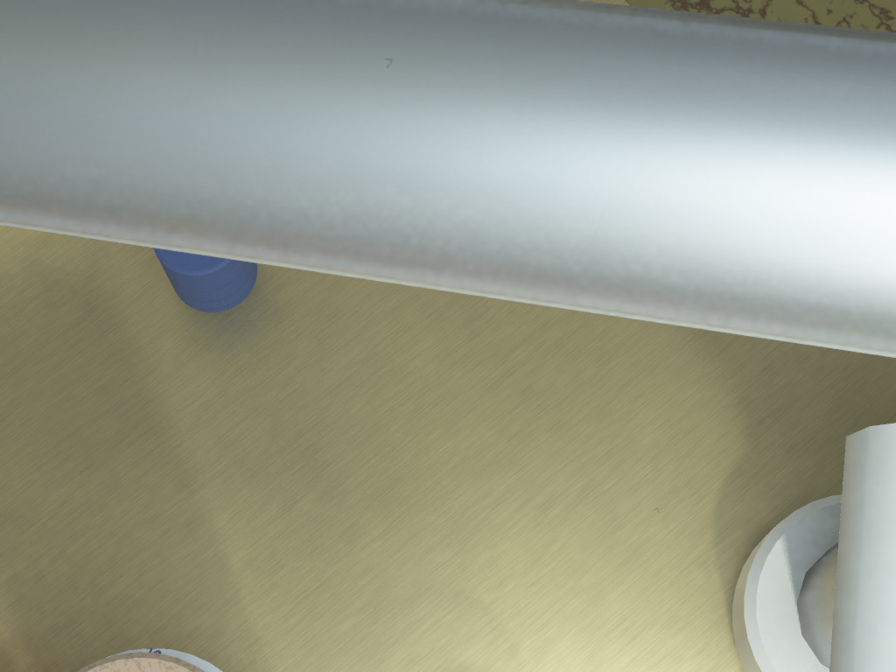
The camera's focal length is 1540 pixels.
What's the camera depth reading for pixel x=93, y=533, in centimeters? Answer in JSON.
Answer:
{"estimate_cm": 64.3}
For this image, determine the depth of pixel x=869, y=640. (in centimeters) Answer in JSON.
Answer:
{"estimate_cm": 47.1}
Tell me how far into the scene pixel x=735, y=139 sits, measured from the camera. (in centimeters) Answer in JSON.
Answer:
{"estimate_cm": 24.9}
I'd like to know which is nearer the camera: pixel x=10, y=23 or pixel x=857, y=359. Answer in JSON.
Answer:
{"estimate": "pixel x=10, y=23"}
How far is pixel x=827, y=650 from me, looking through this camera, in centimeters? Answer in JSON.
Answer:
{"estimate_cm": 57.3}
What depth would a depth sensor at the camera report for pixel x=794, y=650, in centimeters? Answer in JSON.
Answer:
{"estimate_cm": 59.2}
Based on this photo, what's the distance between pixel x=857, y=359 and pixel x=735, y=139, in centimeters? Answer in JSON.
Answer:
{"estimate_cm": 43.6}
